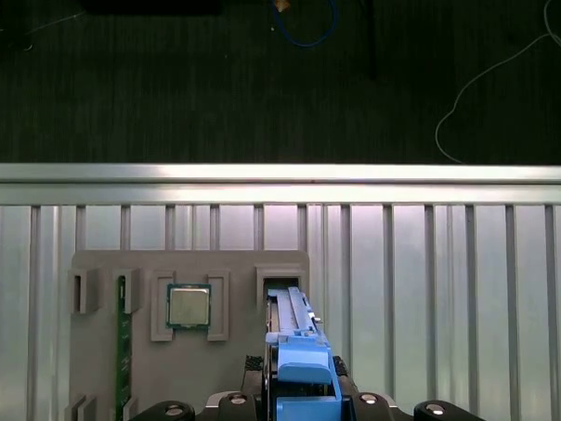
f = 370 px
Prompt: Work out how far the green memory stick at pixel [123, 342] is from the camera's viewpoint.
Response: 297 mm

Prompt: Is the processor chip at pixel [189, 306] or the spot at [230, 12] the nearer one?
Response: The processor chip at pixel [189, 306]

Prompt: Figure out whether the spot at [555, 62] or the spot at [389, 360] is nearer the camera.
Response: The spot at [389, 360]

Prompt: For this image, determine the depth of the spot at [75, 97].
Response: 1124 mm

